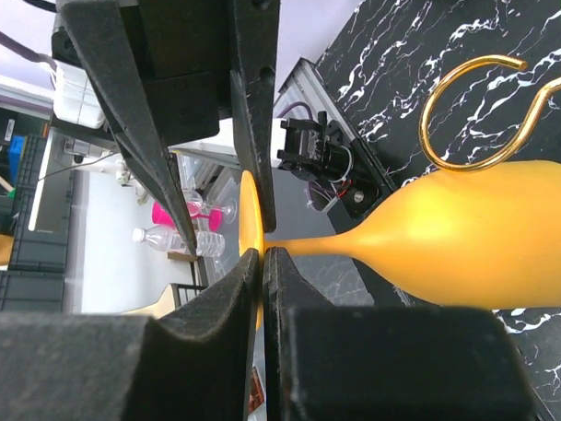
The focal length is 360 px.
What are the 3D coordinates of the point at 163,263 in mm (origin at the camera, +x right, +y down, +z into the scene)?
(-850, 389, 2636)

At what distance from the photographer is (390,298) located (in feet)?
1.71

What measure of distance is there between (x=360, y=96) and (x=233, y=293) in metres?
0.61

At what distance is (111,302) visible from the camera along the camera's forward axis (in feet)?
7.40

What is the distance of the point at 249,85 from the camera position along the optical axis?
0.17 m

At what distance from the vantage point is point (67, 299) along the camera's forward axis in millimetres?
2124

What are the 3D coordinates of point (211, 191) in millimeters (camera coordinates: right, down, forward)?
(-208, -58, 1094)

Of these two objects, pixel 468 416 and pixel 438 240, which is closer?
pixel 468 416

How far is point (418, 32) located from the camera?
56.1cm

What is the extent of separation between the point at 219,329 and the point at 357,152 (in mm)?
574

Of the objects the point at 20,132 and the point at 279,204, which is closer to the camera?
the point at 279,204

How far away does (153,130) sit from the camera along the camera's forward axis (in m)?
0.16

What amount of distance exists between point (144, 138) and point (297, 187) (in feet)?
1.95

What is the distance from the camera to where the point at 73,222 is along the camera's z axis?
2.47 m

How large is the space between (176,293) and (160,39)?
6.874ft

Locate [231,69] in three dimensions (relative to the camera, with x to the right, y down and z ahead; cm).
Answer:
(-2.5, -7.1, 18.3)

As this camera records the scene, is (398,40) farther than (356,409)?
Yes

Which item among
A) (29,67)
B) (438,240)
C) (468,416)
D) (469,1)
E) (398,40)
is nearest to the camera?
(468,416)

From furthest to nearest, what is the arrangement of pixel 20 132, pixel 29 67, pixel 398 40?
1. pixel 20 132
2. pixel 29 67
3. pixel 398 40

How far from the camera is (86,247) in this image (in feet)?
7.86

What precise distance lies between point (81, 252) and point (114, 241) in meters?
0.23

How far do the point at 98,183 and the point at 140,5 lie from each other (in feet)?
9.75

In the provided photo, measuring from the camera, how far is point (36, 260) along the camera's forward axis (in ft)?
7.02
